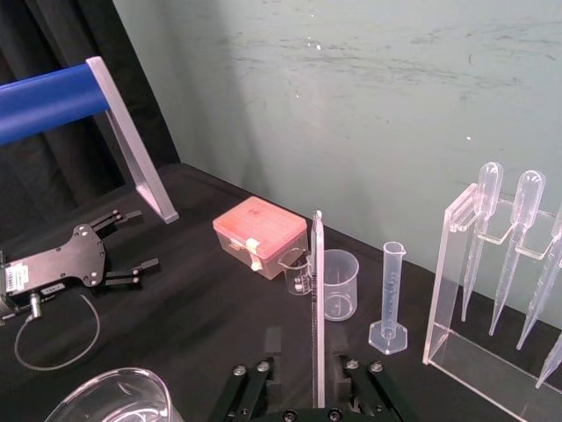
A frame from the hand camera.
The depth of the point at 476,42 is five hundred two millimetres.
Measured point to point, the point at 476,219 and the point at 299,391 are two hundred thirty-five millimetres apart.
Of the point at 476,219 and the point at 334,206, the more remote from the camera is the point at 334,206.
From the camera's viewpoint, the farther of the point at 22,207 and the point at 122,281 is the point at 22,207.
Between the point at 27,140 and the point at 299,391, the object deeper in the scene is the point at 27,140.
